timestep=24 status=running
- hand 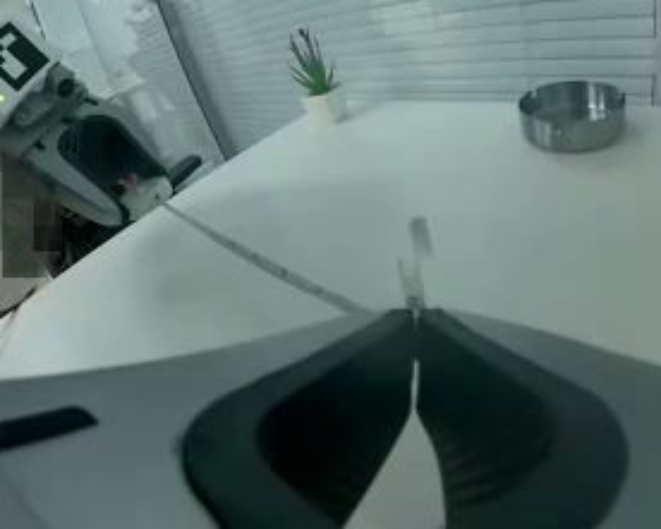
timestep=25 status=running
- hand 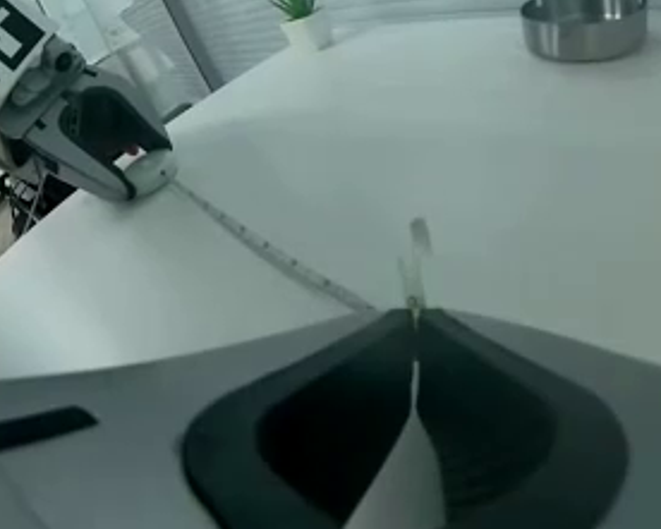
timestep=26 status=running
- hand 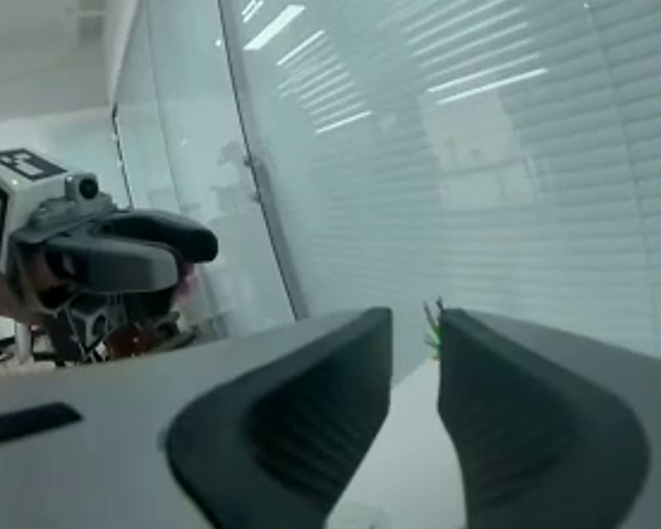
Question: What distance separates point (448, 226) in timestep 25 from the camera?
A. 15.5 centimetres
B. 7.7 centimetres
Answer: A

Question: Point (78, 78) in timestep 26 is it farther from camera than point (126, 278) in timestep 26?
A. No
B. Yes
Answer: B

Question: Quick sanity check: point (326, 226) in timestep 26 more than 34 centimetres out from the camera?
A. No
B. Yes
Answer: B

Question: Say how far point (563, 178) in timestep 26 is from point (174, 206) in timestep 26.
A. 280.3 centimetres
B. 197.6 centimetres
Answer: B

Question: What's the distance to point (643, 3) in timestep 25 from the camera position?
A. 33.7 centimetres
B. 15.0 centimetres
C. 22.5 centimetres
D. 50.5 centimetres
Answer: B

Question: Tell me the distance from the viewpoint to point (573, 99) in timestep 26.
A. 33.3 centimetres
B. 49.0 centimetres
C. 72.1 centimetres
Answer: A

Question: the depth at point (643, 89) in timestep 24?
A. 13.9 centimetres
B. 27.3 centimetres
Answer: B

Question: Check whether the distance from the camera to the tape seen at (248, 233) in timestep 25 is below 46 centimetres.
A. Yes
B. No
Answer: A

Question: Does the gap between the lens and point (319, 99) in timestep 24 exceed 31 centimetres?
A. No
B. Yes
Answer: B

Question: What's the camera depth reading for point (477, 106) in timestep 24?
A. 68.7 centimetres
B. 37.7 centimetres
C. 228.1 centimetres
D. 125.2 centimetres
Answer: B

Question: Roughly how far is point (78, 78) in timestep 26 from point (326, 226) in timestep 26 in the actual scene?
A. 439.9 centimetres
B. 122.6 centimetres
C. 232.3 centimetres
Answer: A

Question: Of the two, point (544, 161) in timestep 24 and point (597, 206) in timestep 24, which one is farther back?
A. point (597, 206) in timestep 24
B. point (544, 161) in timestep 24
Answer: B

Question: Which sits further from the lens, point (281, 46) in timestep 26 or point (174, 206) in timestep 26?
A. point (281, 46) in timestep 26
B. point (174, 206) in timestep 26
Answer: B

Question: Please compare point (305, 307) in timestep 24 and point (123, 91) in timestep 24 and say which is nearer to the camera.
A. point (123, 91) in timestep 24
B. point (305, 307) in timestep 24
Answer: B

